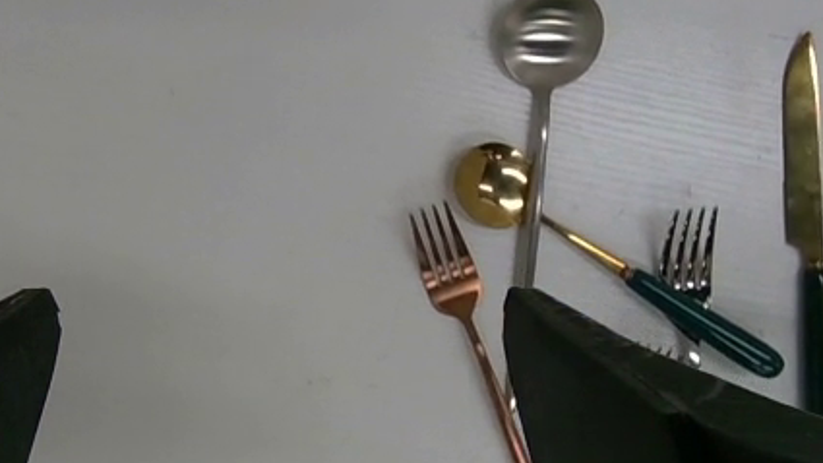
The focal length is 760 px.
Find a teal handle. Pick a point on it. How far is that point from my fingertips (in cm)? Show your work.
Where the fingertips would meet: pixel (273, 304), depth ≈ 14.9 cm
Teal handle: pixel (700, 322), depth ≈ 36.5 cm
Forward = object depth - fingertip depth = 36.5 - 14.9 = 21.6 cm
Right of the fingertips ≈ 19.8 cm
Down from the fingertips ≈ 3.2 cm
Distance = sqrt(forward^2 + right^2 + down^2) = sqrt(21.6^2 + 19.8^2 + 3.2^2) = 29.5 cm
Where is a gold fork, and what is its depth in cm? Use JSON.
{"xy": [446, 268], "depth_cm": 37.9}
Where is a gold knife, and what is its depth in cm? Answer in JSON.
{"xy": [804, 124], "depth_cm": 36.9}
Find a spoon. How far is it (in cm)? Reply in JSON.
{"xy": [550, 35], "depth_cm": 35.6}
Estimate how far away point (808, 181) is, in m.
0.370
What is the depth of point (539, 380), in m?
0.124
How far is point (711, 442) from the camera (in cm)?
7.3
